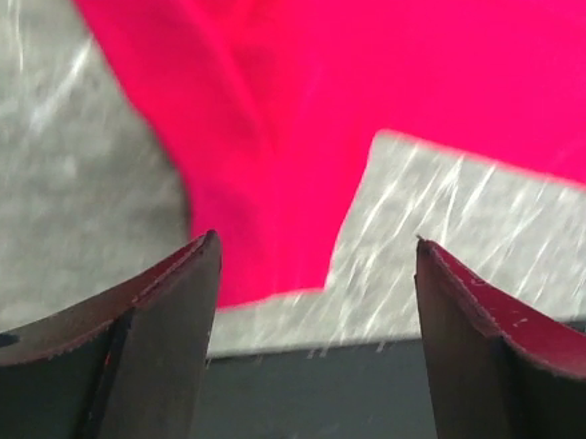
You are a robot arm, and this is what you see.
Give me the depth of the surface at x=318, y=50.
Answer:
28.2cm
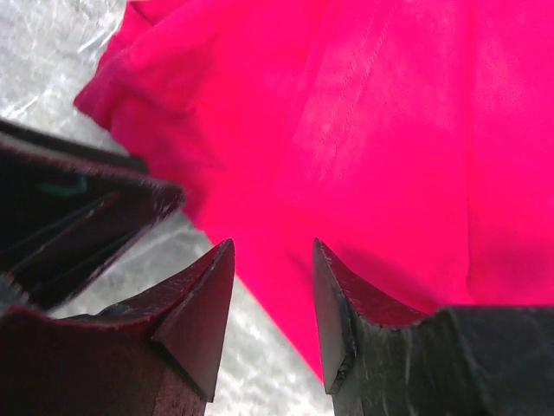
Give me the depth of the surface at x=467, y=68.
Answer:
14.5cm
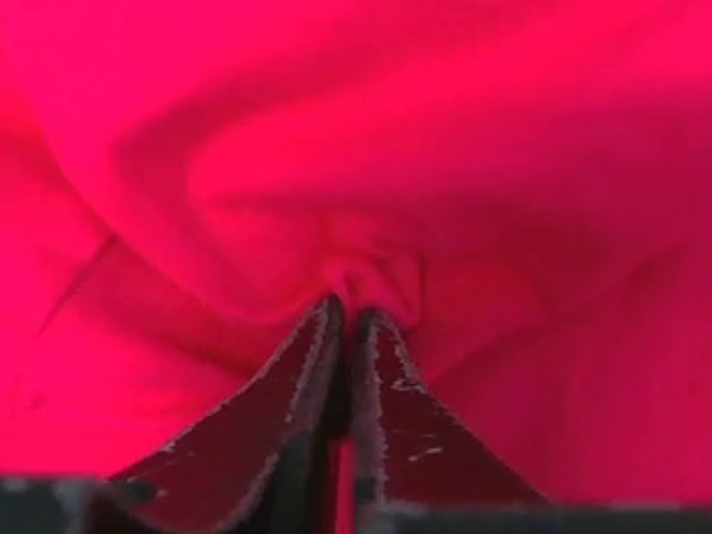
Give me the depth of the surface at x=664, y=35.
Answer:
14.9cm
